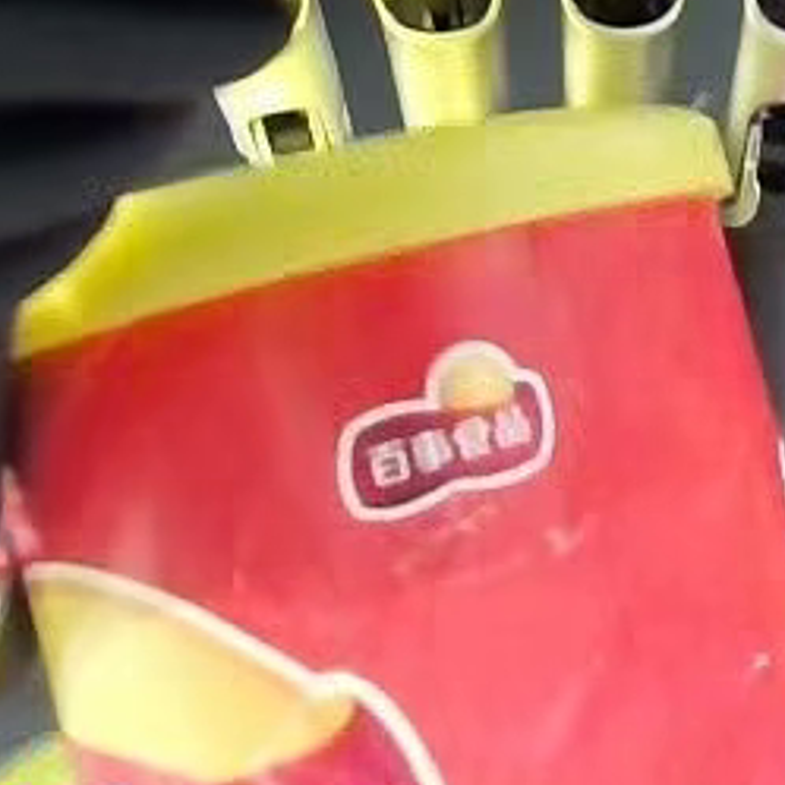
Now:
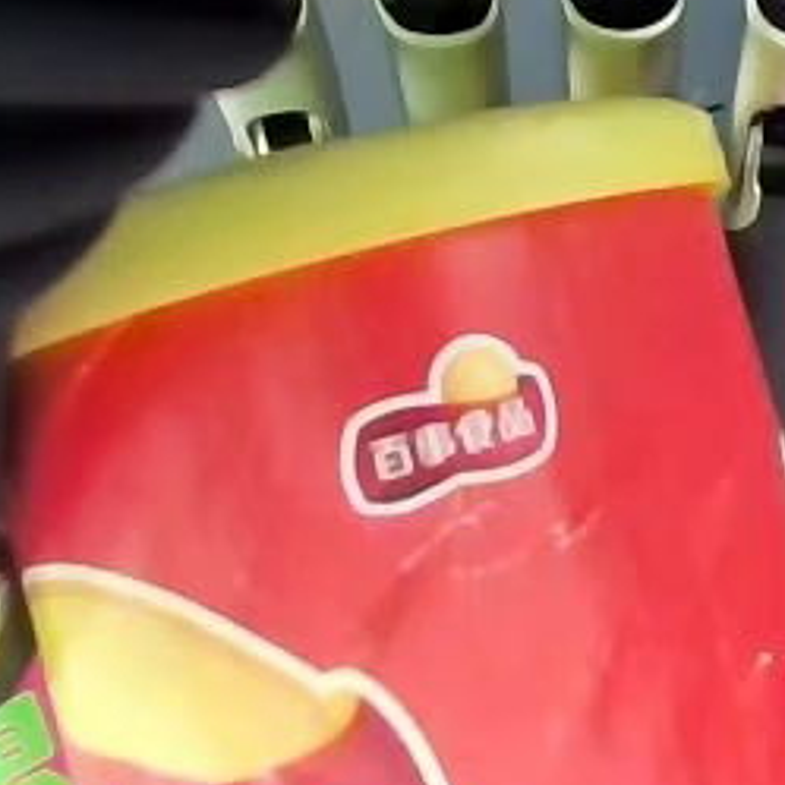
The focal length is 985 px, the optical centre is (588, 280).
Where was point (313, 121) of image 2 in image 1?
on the gripper
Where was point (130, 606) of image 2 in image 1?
moved
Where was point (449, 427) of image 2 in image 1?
moved
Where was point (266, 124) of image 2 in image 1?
on the gripper
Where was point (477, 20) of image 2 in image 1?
on the gripper
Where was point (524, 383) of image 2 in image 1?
moved
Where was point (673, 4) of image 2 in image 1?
on the gripper
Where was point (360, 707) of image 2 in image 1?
moved
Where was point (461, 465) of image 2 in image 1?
moved
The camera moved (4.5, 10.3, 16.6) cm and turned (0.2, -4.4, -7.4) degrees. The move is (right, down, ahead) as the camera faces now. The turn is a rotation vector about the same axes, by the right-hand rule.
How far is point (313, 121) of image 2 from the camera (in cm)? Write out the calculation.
In image 1: it moves with the camera, so can't triangulate
Depth ≈ 12.9 cm
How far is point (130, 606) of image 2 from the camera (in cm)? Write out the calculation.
In image 1: it moved, so can't triangulate
Depth ≈ 8.7 cm
